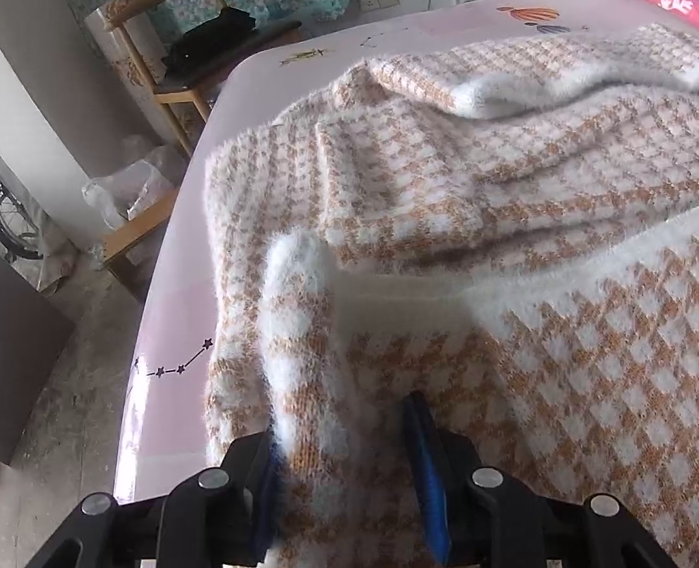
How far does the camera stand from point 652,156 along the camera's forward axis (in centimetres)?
12.7

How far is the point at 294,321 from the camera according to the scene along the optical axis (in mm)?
103

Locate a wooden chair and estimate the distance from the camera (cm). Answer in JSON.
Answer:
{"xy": [197, 96], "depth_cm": 86.7}

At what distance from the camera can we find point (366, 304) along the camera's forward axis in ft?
0.423

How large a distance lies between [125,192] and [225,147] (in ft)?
3.805

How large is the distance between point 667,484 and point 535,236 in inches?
3.75

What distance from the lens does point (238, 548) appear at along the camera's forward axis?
0.195 ft

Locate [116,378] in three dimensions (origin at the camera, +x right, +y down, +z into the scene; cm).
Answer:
(-58.9, 22.9, 85.8)

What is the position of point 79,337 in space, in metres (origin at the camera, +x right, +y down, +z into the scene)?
(-0.834, 0.151, 1.011)

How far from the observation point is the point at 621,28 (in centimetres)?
28.7

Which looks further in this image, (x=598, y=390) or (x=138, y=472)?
(x=138, y=472)

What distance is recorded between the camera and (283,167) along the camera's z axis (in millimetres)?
212

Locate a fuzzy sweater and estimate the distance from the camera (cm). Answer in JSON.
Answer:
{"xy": [577, 309], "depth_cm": 10.8}

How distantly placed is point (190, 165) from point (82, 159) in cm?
114.8

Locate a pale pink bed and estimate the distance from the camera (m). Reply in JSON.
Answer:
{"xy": [177, 309], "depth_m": 0.201}

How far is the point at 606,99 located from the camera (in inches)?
5.89

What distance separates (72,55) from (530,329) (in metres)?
1.681

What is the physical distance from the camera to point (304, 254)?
0.115 m

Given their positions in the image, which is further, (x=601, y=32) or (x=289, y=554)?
(x=601, y=32)
